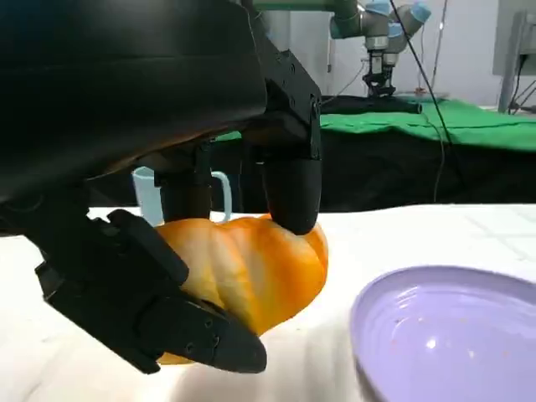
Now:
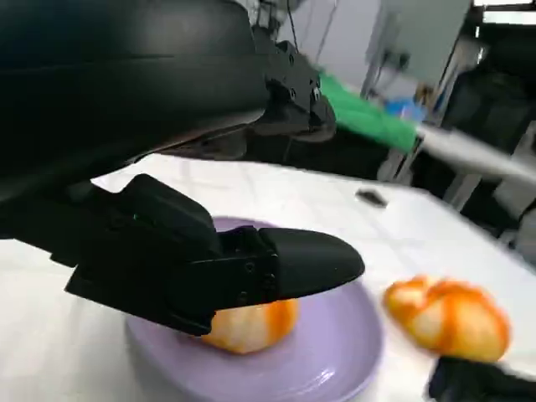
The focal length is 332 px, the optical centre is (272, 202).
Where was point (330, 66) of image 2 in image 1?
[449, 91]
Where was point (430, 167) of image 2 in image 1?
out of view
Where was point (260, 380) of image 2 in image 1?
out of view
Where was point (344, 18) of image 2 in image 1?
[455, 39]
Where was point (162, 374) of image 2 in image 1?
out of view
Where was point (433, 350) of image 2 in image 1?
out of view
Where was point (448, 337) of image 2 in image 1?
out of view
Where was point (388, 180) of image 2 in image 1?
out of view
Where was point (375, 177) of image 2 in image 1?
out of view
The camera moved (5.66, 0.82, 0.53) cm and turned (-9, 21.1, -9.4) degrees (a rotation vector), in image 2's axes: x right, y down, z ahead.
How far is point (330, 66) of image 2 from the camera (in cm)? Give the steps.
In image 1: (449, 91)
Lens distortion: small
Corrected for the turn = (449, 91) rotated by (9, -21.1, 9.4) degrees = (336, 67)
Shift in x = 336 - 330 = 6 px, too small to triangulate
Estimated depth: about 214.4 cm
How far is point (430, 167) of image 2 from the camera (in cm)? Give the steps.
In image 1: out of view, so can't triangulate
Estimated depth: about 149.1 cm
